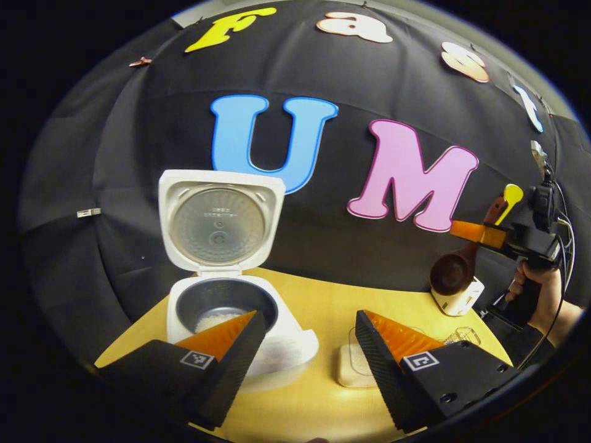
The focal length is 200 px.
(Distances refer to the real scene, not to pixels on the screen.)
Q: distance between the spot at x=181, y=210 and the spot at x=222, y=102? Answer: roughly 35.1 cm
Depth to the spot at x=251, y=187, please. Answer: roughly 36.0 cm
In this picture, how far from the camera is the spot at x=222, y=102? Answer: roughly 41.5 cm
How much further from the lens than the spot at x=352, y=323 is the spot at x=410, y=259? Answer: roughly 8.8 cm
How far from the camera would you say the spot at x=201, y=314 is? Answer: roughly 38.1 cm
the spot at x=152, y=198 further than 100 cm from cam Answer: no
